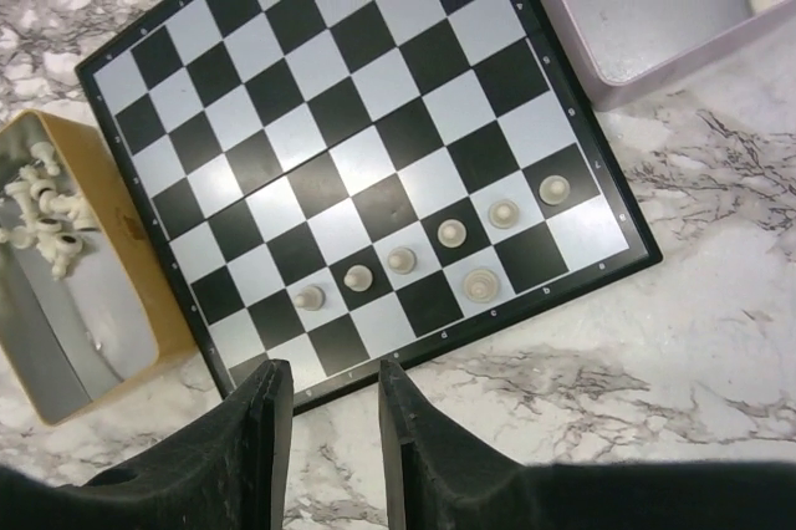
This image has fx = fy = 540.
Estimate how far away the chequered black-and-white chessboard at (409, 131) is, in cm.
33.4
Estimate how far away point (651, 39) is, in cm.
28.9
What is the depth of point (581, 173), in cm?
29.2
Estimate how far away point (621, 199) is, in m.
0.288
